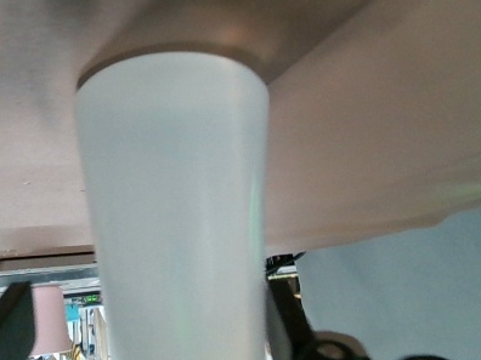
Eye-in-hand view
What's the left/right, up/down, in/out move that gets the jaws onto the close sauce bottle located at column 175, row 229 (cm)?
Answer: right by 0.9, up by 3.2, back by 2.7
